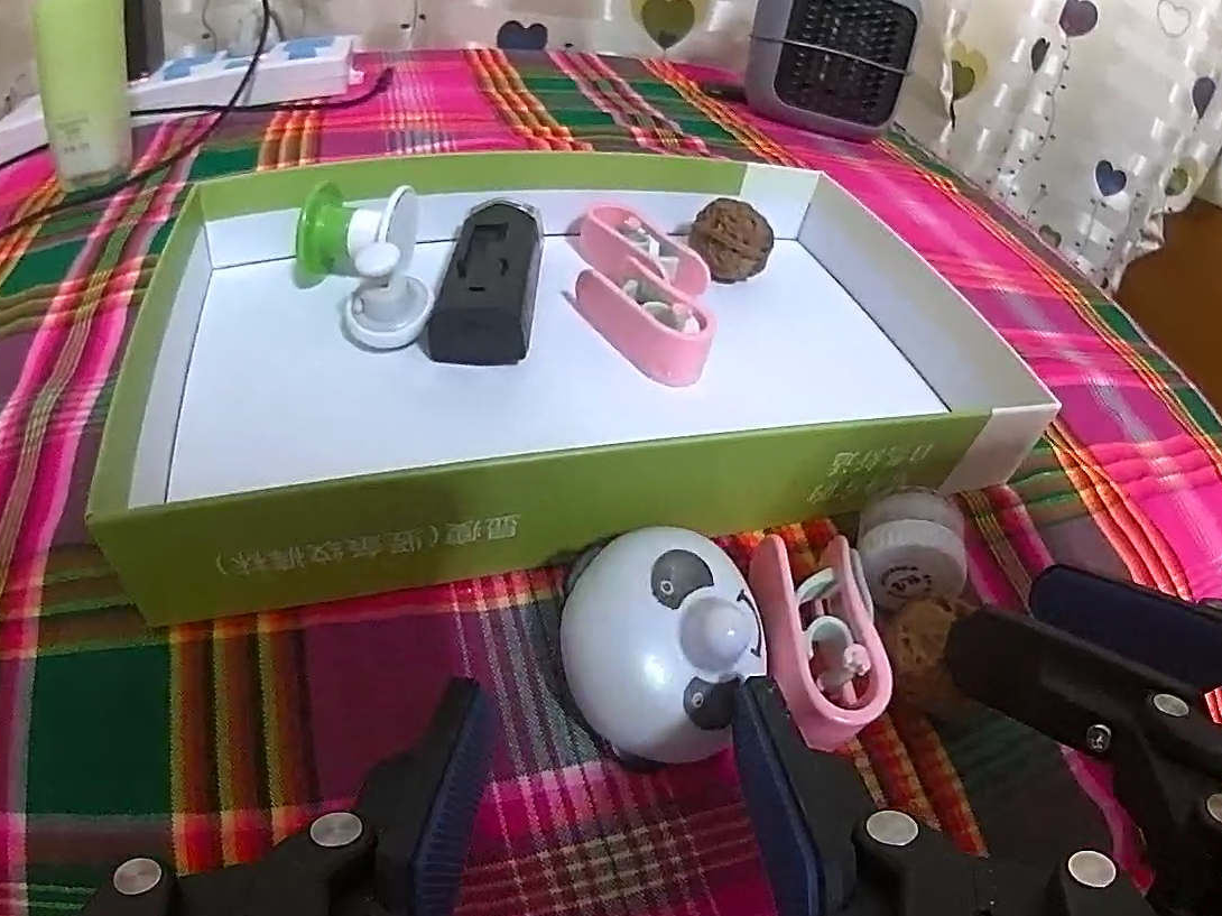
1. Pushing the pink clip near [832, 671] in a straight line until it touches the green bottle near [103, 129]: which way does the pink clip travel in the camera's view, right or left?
left
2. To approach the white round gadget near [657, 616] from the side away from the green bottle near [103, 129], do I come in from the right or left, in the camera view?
right
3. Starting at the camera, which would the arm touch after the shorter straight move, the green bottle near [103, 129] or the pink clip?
the pink clip
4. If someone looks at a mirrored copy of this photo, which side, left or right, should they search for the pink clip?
left
